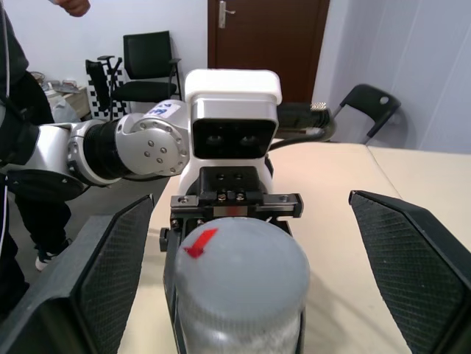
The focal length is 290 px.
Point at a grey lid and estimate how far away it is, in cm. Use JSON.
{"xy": [249, 276], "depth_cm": 9.5}
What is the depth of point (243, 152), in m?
0.163
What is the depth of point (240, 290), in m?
0.092
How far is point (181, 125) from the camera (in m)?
0.244
